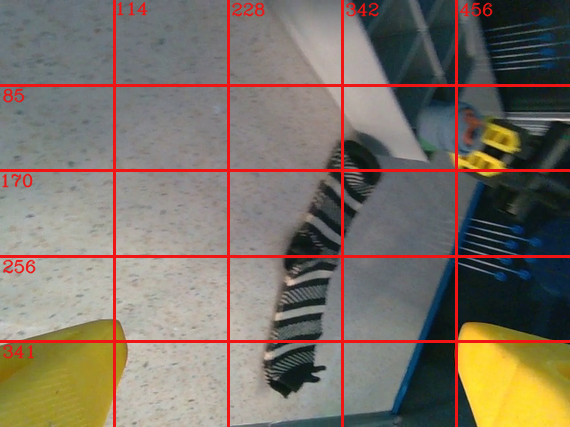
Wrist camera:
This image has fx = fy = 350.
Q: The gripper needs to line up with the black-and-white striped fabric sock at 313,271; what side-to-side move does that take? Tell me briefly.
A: Probably 1.1 inches to the right.
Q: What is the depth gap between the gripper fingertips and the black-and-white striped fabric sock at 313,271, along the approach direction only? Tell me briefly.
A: 10.3 inches forward.
